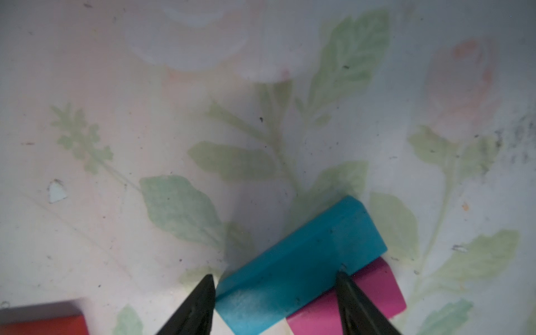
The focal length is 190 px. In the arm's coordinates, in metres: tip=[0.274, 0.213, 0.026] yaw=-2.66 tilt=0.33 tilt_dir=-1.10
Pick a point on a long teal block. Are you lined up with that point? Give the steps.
Long teal block: at (281, 280)
Where the gripper would land: (270, 279)
Error right in the picture ≈ 0.005 m
Error up in the picture ≈ -0.001 m
Picture right, in the arm's axes = (cos(yaw), sin(yaw)) = (cos(-2.66), sin(-2.66)) = (-0.886, -0.463)
Picture up, in the arm's axes = (-sin(yaw), cos(yaw)) = (0.463, -0.886)
Move = error right × picture right + error up × picture up = 0.005 × (-0.886, -0.463) + (-0.001) × (0.463, -0.886) = (-0.005, -0.001) m
New position = tip + move = (0.274, 0.213) + (-0.005, -0.001) = (0.269, 0.212) m
Length of the move = √((-0.005)² + (-0.001)²) = 0.005 m
Lined up (within 0.02 m)? 0.005 < 0.02, so yes
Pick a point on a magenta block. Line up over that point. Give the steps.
Magenta block: at (317, 319)
Where the gripper would land: (270, 279)
Error right in the picture ≈ 0.025 m
Error up in the picture ≈ -0.021 m
Picture right, in the arm's axes = (cos(yaw), sin(yaw)) = (cos(-2.66), sin(-2.66)) = (-0.886, -0.463)
Picture up, in the arm's axes = (-sin(yaw), cos(yaw)) = (0.463, -0.886)
Move = error right × picture right + error up × picture up = 0.025 × (-0.886, -0.463) + (-0.021) × (0.463, -0.886) = (-0.032, 0.007) m
New position = tip + move = (0.274, 0.213) + (-0.032, 0.007) = (0.242, 0.220) m
Length of the move = √((-0.032)² + 0.007²) = 0.033 m
Lined up before the move (within 0.02 m)? 0.033 ≥ 0.02, so no
